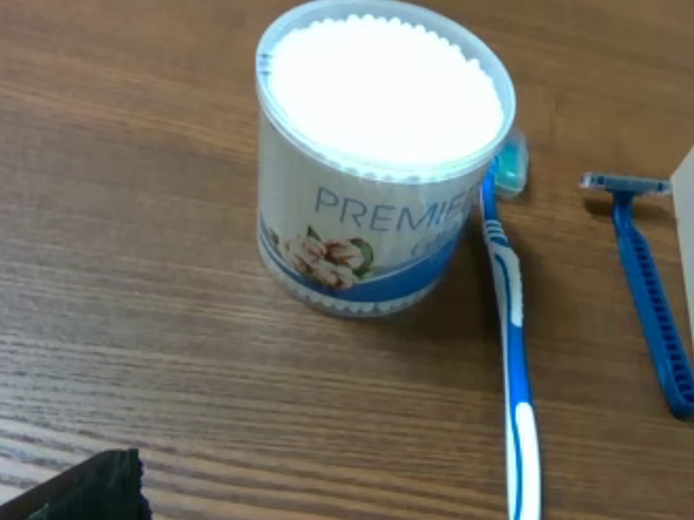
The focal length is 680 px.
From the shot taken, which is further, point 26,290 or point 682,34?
point 682,34

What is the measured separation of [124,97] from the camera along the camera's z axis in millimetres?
307

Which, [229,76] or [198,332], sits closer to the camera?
[198,332]

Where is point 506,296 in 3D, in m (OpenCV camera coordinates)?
(0.061, 0.014, 0.255)

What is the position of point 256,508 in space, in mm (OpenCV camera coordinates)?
(-26, 74, 212)

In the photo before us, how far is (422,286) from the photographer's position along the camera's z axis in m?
0.248

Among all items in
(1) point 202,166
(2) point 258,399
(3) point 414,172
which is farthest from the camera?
(1) point 202,166

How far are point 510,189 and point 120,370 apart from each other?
169 mm

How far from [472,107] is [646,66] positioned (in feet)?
0.757

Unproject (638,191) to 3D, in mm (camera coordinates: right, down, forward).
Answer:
(133, -31, 293)

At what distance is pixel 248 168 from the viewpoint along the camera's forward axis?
29.2cm

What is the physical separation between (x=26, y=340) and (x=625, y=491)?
204 millimetres

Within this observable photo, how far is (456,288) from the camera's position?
267 mm

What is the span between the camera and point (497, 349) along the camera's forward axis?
25.3cm

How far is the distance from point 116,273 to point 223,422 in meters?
0.068

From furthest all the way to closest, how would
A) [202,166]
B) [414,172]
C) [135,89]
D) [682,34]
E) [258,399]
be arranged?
[682,34] → [135,89] → [202,166] → [258,399] → [414,172]

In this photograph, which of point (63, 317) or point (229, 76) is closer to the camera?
point (63, 317)

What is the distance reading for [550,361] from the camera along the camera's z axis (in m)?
0.252

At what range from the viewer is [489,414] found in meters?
0.237

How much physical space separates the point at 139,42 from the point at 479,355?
21.0 cm

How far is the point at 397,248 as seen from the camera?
22.0 centimetres

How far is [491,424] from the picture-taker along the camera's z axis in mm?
235

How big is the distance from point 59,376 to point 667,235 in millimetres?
251
